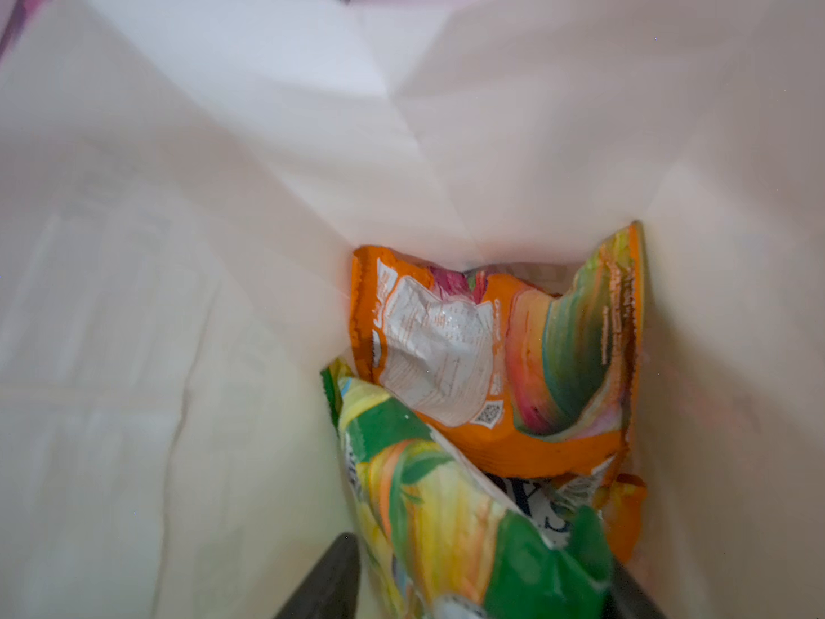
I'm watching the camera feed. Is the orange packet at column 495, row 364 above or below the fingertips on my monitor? above
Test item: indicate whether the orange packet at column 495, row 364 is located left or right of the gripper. right
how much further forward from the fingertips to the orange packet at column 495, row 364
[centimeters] 7.6
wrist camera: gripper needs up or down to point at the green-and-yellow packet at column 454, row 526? up
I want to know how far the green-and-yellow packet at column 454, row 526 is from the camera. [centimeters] 8.4
